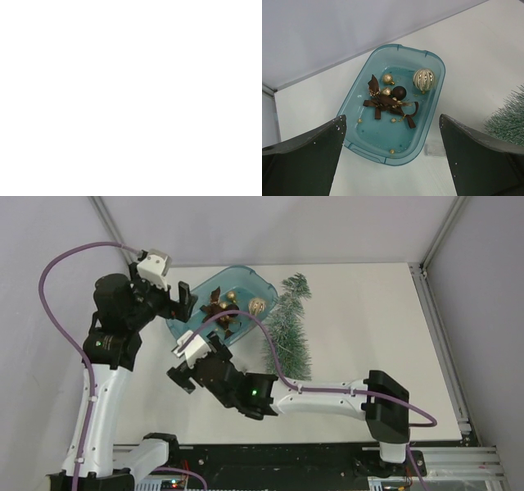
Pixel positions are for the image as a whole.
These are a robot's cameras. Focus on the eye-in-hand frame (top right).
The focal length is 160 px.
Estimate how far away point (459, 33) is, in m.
0.651
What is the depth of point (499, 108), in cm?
49.9
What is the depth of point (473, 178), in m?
0.087
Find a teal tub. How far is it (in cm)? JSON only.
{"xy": [434, 61], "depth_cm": 51.2}
